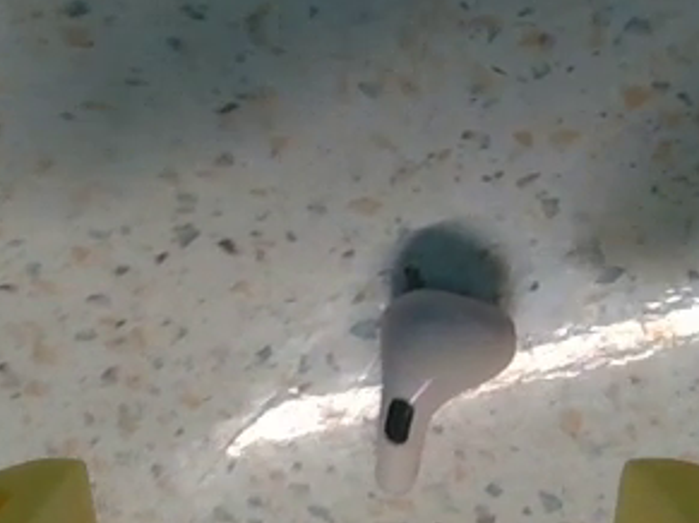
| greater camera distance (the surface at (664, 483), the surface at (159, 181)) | surface at (159, 181) |
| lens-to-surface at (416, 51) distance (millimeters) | 107 |
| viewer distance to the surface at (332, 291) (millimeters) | 123 |
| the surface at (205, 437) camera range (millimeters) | 138 |
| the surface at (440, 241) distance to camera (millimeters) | 118 |
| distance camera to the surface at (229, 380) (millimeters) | 133 |
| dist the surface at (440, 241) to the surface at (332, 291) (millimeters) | 16 |
